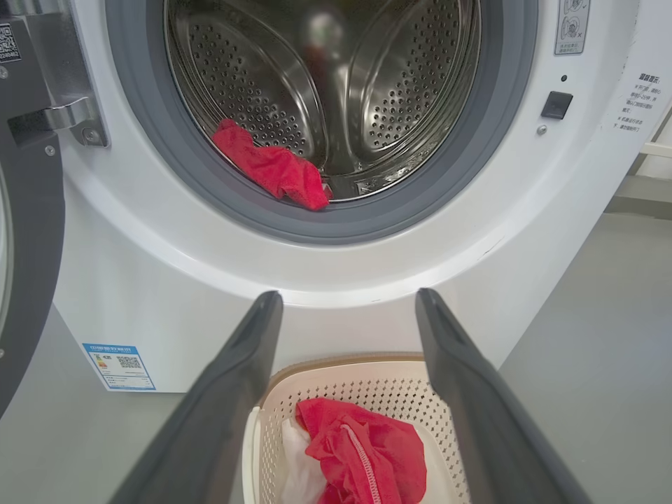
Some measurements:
How far is point (645, 197) to point (211, 270)? Report lengths in mm. Format: JSON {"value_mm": 1378}
What's the depth to point (522, 192)? Report lengths in mm. Format: JSON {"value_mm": 323}
Depth comparison between point (645, 197) and point (421, 136): which is farther? Format: JSON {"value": "point (645, 197)"}
I'd like to know which is nearer the camera: point (600, 412) or point (211, 270). Format: JSON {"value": "point (211, 270)"}
Estimate the distance between the camera and point (419, 162). Report lengths in mm. Format: JSON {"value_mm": 349}
does point (5, 373) exceed 130 mm in distance from the camera
Format: JSON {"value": true}
Quick check: how far is point (419, 162) from point (522, 192)? Report lengths in mm. Format: JSON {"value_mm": 103}
